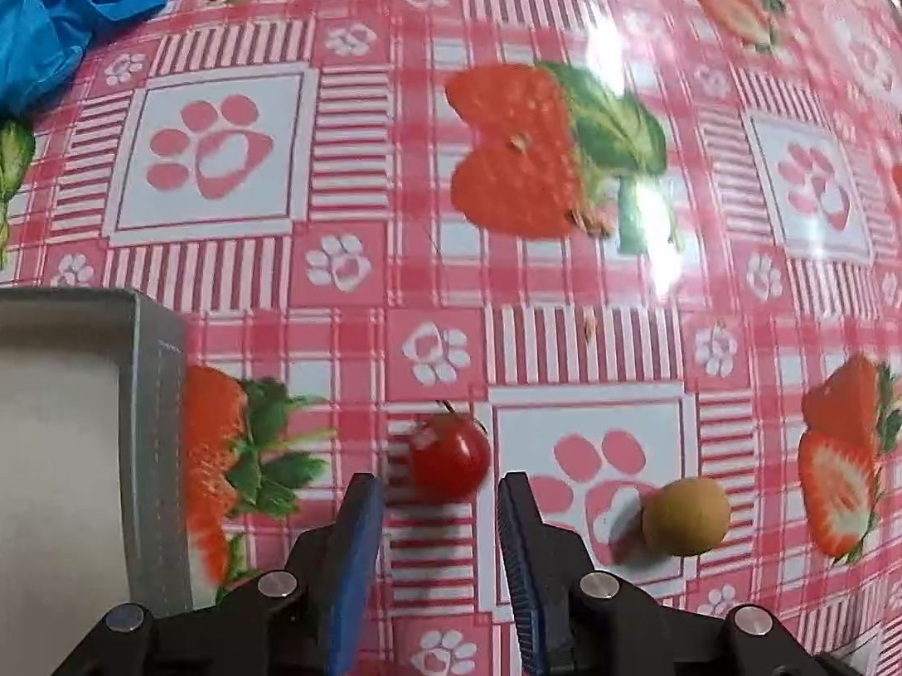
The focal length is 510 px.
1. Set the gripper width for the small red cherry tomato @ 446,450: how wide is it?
I'd say 2.3 centimeters.
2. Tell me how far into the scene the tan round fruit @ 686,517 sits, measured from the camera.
The camera is 13.2 centimeters from the tan round fruit @ 686,517.
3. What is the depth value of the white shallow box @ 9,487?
It's 12.7 centimeters away.
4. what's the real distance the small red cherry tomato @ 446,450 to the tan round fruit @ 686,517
Straight line: 7.4 centimeters.
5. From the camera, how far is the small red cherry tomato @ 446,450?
About 13.0 centimeters from the camera.
